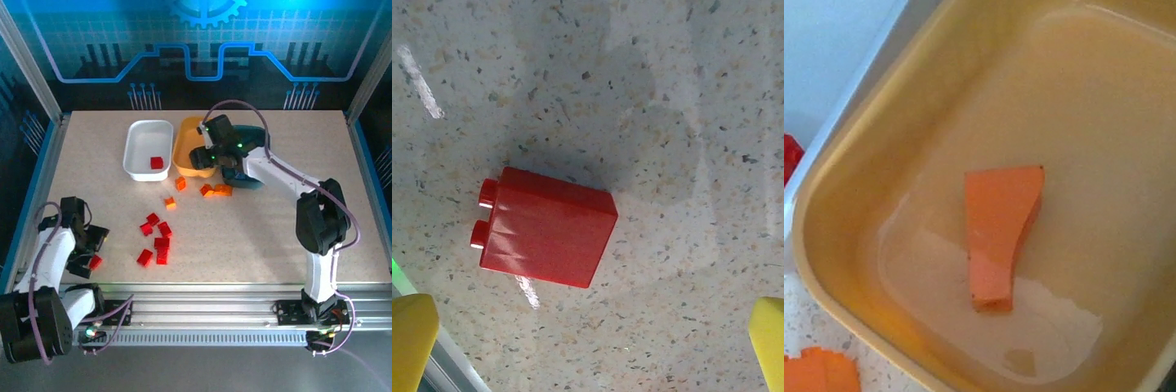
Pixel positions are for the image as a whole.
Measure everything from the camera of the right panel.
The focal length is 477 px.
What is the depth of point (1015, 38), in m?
0.27
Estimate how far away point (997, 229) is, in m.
0.22
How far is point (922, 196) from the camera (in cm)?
26.4
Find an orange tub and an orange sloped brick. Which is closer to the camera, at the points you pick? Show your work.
Orange tub: at (1147, 141), depth ≈ 25.2 cm
Orange sloped brick: at (1001, 231), depth ≈ 22.0 cm
Depths: 22.0 < 25.2
Answer: orange sloped brick
